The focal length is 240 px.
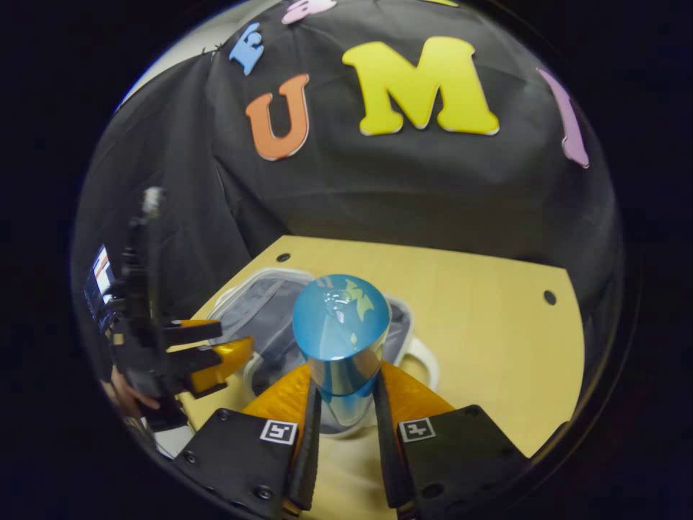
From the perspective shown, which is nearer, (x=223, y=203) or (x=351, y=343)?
(x=351, y=343)

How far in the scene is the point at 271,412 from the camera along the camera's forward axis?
7.6 centimetres

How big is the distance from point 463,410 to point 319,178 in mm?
697

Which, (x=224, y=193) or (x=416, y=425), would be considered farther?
(x=224, y=193)

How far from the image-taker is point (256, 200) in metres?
0.716

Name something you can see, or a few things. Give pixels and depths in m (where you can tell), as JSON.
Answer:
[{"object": "blue-capped bottle", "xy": [340, 336], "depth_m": 0.071}, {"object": "table", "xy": [497, 340]}]

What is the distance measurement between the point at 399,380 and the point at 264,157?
0.724 meters

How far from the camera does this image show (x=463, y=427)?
56 mm

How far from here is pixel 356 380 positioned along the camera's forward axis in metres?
0.080

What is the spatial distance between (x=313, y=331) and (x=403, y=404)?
5.7 centimetres

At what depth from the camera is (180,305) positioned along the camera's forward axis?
95.9 centimetres

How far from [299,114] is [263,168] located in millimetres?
217

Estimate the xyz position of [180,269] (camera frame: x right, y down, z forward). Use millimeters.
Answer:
(-720, 24, 846)

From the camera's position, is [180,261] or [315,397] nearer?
[315,397]

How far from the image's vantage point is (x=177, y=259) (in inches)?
32.31

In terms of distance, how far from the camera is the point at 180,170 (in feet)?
2.054

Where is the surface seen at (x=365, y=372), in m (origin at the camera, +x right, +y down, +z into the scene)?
(0.007, 0.047, 0.079)

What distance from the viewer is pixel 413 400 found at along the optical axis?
0.085 meters
